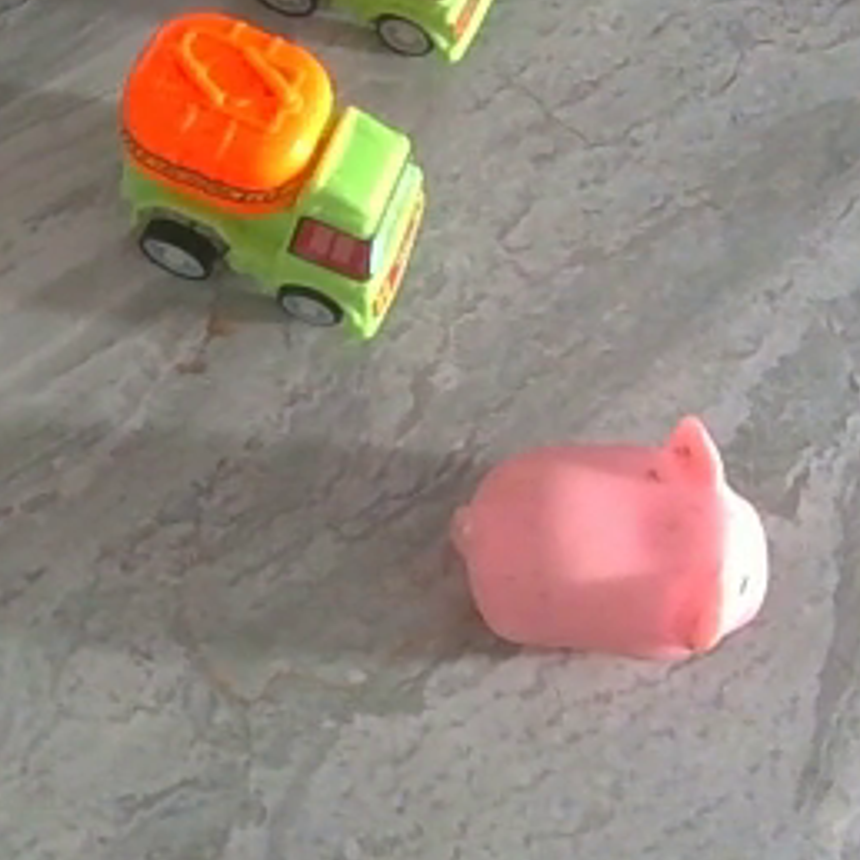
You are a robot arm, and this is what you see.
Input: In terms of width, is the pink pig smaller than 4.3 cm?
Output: Yes.
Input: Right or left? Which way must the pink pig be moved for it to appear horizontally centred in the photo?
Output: left
